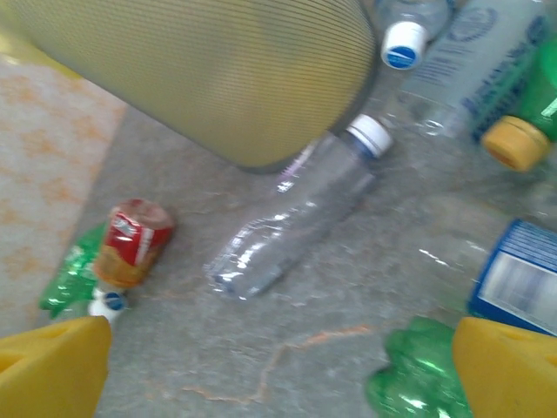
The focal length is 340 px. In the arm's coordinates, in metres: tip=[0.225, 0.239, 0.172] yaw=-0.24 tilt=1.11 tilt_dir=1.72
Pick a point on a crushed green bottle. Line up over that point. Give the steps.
Crushed green bottle: pixel (418, 383)
Spot straight below the gripper: (418, 363)
Gap right in the picture ≈ -0.001 m
Gap up in the picture ≈ -0.009 m
Picture right, in the arm's axes = (cos(yaw), sin(yaw)) = (cos(-0.24), sin(-0.24)) = (0.971, -0.238)
Picture up, in the arm's axes = (-sin(yaw), cos(yaw)) = (0.238, 0.971)
Move = gap right * picture right + gap up * picture up = -0.001 * (0.971, -0.238) + (-0.009) * (0.238, 0.971) = (-0.003, -0.009) m
Goal = tip + move = (0.225, 0.239) + (-0.003, -0.009) = (0.222, 0.230) m
Length of the move = sqrt((-0.003)^2 + (-0.009)^2) = 0.009 m
Lined up to begin with (within 0.02 m)? 0.009 < 0.02, so yes
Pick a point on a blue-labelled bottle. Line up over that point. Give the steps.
Blue-labelled bottle: pixel (518, 279)
Spot straight below the gripper: (418, 363)
Gap right in the picture ≈ 0.055 m
Gap up in the picture ≈ 0.029 m
Picture right, in the arm's axes = (cos(yaw), sin(yaw)) = (cos(-0.24), sin(-0.24)) = (0.971, -0.238)
Picture up, in the arm's axes = (-sin(yaw), cos(yaw)) = (0.238, 0.971)
Move = gap right * picture right + gap up * picture up = 0.055 * (0.971, -0.238) + 0.029 * (0.238, 0.971) = (0.060, 0.015) m
Goal = tip + move = (0.225, 0.239) + (0.060, 0.015) = (0.285, 0.254) m
Length of the move = sqrt(0.060^2 + 0.015^2) = 0.062 m
Lined up to begin with (within 0.02 m)? 0.062 >= 0.02, so no
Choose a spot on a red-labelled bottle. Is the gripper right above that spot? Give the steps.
Red-labelled bottle: pixel (131, 239)
Spot straight below the gripper: (418, 363)
Gap right in the picture ≈ -0.276 m
Gap up in the picture ≈ 0.136 m
Picture right, in the arm's axes = (cos(yaw), sin(yaw)) = (cos(-0.24), sin(-0.24)) = (0.971, -0.238)
Picture up, in the arm's axes = (-sin(yaw), cos(yaw)) = (0.238, 0.971)
Move = gap right * picture right + gap up * picture up = -0.276 * (0.971, -0.238) + 0.136 * (0.238, 0.971) = (-0.236, 0.198) m
Goal = tip + move = (0.225, 0.239) + (-0.236, 0.198) = (-0.011, 0.437) m
Length of the move = sqrt((-0.236)^2 + 0.198^2) = 0.308 m
Lined up (within 0.02 m)? 0.308 >= 0.02, so no
